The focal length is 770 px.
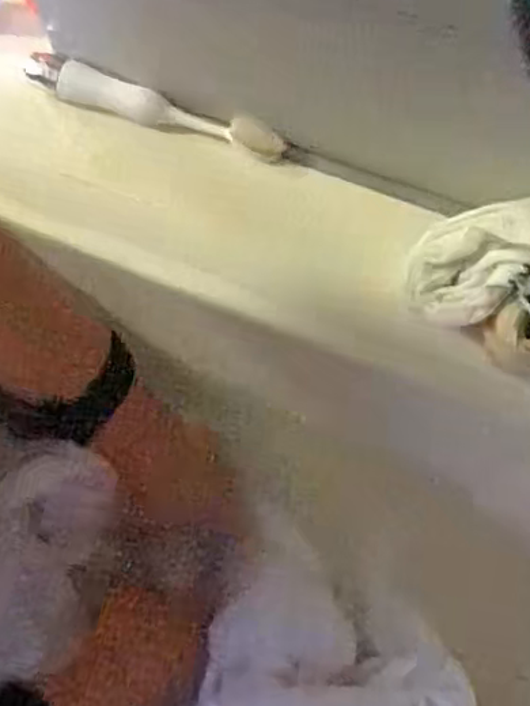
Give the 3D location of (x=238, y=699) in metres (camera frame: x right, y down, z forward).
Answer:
(-0.018, 0.212, 0.516)

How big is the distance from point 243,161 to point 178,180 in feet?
0.144

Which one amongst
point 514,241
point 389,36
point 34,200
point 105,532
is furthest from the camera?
point 105,532

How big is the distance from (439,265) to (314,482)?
0.197 m

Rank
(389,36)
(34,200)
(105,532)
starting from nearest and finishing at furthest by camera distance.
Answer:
1. (389,36)
2. (34,200)
3. (105,532)

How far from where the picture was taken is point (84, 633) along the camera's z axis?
0.518 metres

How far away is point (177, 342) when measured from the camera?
53.9cm

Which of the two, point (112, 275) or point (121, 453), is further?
point (121, 453)

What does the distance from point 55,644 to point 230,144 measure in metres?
0.335

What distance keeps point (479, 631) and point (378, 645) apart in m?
0.063

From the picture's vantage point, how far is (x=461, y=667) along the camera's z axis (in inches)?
20.34

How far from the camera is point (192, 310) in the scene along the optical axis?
0.493 metres

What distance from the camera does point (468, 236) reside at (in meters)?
0.413

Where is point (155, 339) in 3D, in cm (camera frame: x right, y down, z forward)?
(-7.7, -1.1, 53.9)

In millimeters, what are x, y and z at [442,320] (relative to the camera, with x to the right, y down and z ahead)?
(98, -20, 433)

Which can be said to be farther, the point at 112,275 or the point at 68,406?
the point at 112,275

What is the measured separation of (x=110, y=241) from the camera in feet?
1.566

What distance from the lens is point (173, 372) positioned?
548mm

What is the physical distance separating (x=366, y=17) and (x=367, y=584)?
0.364m

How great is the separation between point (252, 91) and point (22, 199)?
0.531 feet

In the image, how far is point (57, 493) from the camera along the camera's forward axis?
53.7 centimetres

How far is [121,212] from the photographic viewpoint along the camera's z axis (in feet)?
1.572

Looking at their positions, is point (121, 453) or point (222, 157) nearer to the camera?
point (222, 157)
